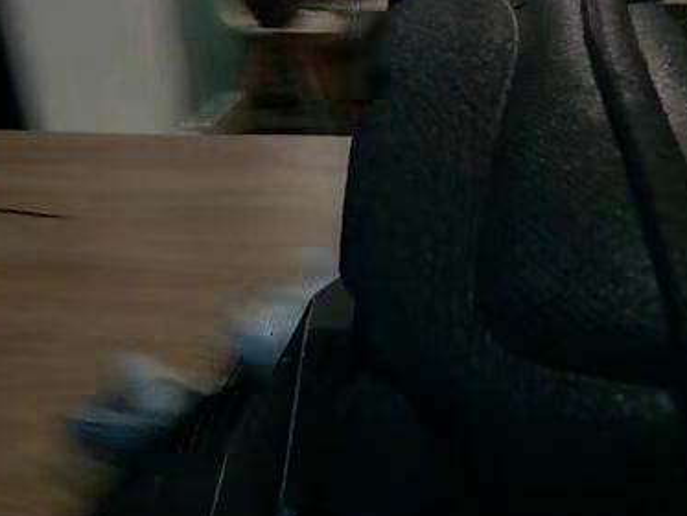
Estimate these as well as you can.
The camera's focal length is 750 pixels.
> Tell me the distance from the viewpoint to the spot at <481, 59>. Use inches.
2.6
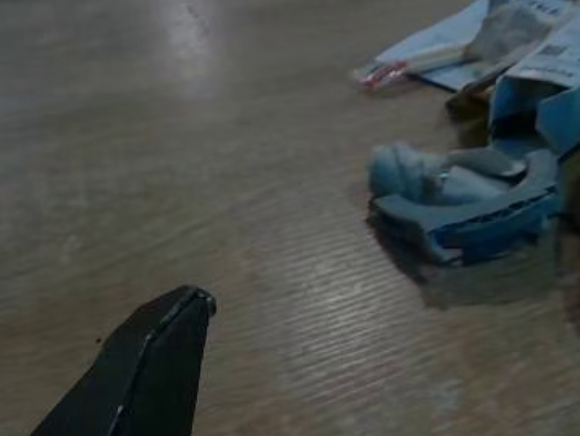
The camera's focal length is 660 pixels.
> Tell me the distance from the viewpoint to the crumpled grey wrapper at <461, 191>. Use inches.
8.5
